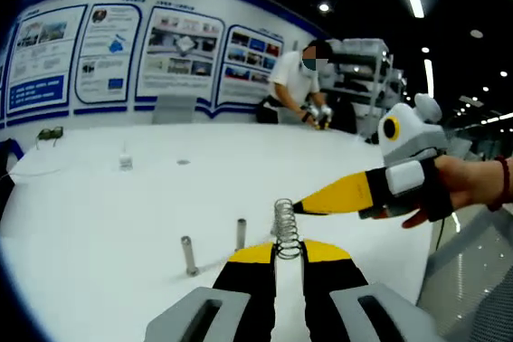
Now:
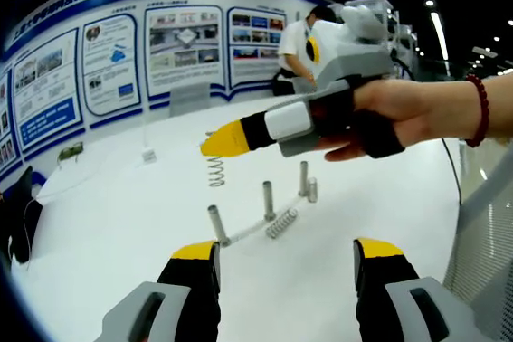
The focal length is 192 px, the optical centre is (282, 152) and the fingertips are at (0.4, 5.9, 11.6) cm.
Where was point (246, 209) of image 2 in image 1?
[216, 242]
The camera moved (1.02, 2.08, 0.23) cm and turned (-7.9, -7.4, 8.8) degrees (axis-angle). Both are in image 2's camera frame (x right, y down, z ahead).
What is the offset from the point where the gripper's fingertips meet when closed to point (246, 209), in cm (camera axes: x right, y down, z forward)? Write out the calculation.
In image 1: (216, 242)
Lens distortion: too large to triangulate
Depth ≈ 27.6 cm
Right of the camera ≈ -5.5 cm
Down from the camera ≈ 8.6 cm
Offset = (right, down, depth) - fingertips = (-5.5, 8.6, 27.6) - (0.4, 5.9, 11.6) = (-5.9, 2.7, 16.0) cm
Between the fingers? no
